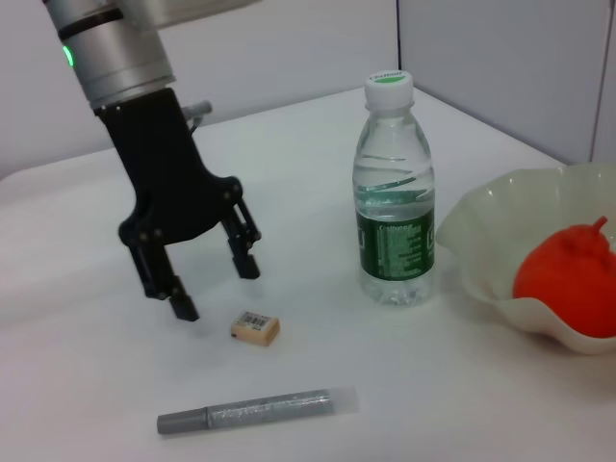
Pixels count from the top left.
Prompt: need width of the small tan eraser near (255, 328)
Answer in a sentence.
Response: The small tan eraser near (255, 328) is approximately 2.5 cm in width.

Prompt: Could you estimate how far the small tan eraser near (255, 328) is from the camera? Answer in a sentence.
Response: Relative to the camera, the small tan eraser near (255, 328) sits at a depth of 44.2 cm.

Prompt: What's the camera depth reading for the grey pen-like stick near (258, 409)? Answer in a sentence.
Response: The grey pen-like stick near (258, 409) lies at roughly 38.0 cm from the camera.

